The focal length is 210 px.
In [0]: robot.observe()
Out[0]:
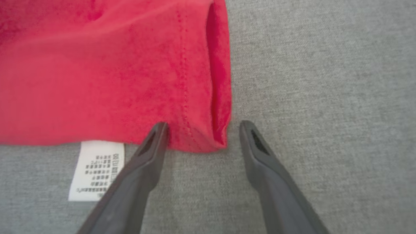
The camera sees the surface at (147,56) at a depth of 11.2 centimeters.
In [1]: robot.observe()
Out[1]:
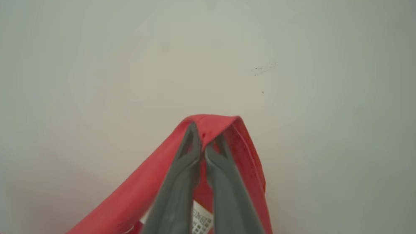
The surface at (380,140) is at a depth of 21.2 centimeters.
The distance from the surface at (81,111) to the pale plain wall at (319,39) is 30.7 centimeters.
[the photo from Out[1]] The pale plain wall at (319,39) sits 21.0 centimeters from the camera.
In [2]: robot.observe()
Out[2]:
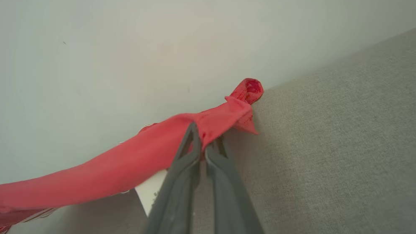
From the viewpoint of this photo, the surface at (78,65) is 51.4 centimeters away.
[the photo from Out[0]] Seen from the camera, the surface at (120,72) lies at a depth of 11.7 centimeters.
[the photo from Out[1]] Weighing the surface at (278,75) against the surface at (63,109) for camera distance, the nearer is the surface at (278,75).
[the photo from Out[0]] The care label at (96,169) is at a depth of 11.1 centimeters.
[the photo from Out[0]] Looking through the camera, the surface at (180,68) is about 10.6 centimeters away.
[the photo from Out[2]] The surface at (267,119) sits 30.6 centimeters from the camera.
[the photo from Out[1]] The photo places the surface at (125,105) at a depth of 26.9 centimeters.
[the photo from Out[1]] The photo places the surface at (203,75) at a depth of 24.1 centimeters.
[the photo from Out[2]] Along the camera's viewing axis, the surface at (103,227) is 30.6 centimeters out.
